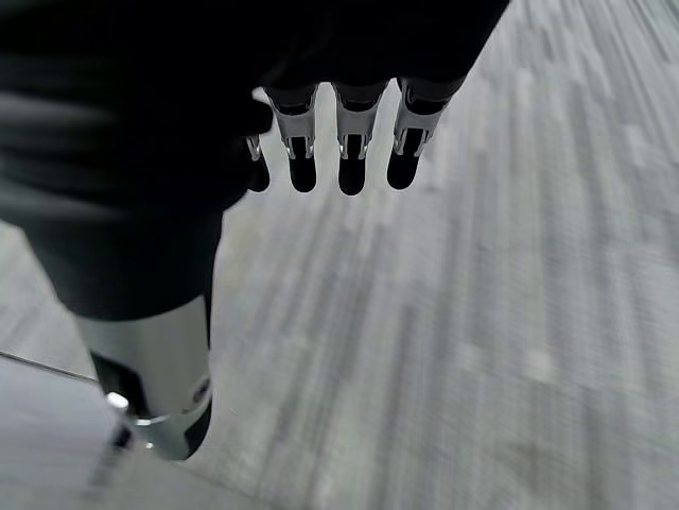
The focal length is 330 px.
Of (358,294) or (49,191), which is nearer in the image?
(49,191)

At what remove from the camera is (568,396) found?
0.512 m

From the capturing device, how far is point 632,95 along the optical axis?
2.479ft

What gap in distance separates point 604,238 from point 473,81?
647mm

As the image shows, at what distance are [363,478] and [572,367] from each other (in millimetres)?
379

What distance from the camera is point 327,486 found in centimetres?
54.6

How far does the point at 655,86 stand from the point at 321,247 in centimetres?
85.2

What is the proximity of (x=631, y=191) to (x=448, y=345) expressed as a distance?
467mm

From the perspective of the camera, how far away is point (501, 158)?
81.4cm

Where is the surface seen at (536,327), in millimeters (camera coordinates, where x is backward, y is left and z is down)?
(-582, -375, 97)

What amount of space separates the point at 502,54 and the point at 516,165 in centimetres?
48.3

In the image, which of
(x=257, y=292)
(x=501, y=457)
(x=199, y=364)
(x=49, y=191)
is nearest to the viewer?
(x=49, y=191)

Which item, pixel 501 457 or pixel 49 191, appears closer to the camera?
pixel 49 191

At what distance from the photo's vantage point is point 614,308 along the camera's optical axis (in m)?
0.548

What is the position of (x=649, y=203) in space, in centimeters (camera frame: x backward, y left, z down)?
(-61.1, -61.2, -12.8)

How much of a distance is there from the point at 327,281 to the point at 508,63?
2.857 feet

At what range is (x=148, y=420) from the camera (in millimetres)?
67

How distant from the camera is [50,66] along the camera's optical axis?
39mm

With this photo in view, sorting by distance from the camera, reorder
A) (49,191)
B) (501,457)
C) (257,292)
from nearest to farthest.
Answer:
(49,191) < (501,457) < (257,292)

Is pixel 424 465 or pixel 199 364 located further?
pixel 424 465

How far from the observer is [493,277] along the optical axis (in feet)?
2.177

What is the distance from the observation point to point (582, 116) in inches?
30.78

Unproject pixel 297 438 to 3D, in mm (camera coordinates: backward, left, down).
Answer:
(-601, 44, 299)
